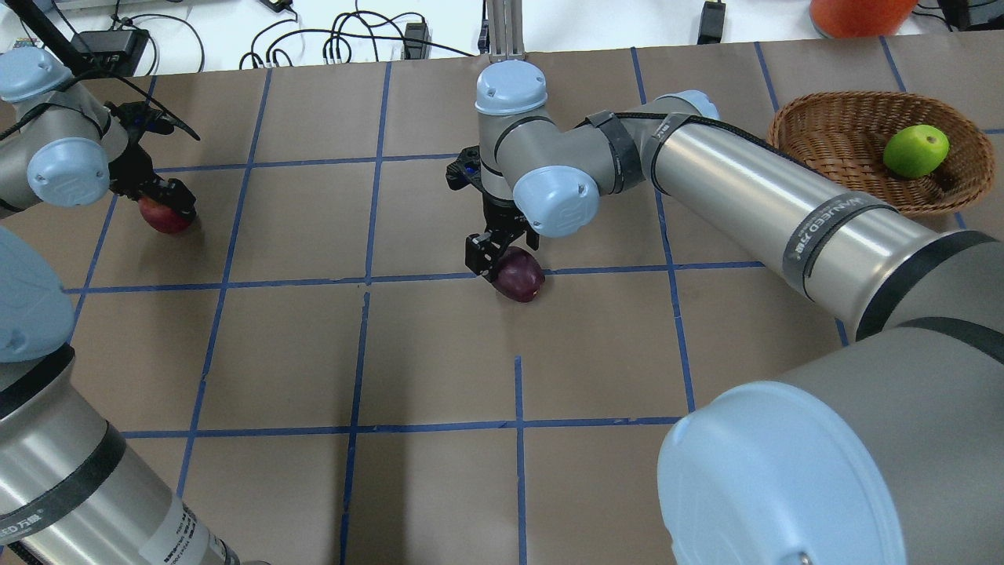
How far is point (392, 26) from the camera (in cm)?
121.7
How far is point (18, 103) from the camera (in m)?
0.642
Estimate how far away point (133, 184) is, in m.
0.810
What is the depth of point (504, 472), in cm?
76.3
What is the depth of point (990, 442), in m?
0.205
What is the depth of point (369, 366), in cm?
83.4
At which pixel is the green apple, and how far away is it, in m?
(918, 150), 0.844 m
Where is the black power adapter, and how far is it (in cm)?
(712, 19), 117.0 cm
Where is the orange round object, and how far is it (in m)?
(844, 19), 1.097 m
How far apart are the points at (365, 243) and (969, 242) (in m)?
0.793
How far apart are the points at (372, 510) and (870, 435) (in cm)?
67.3
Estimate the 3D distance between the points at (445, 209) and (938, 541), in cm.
81.7
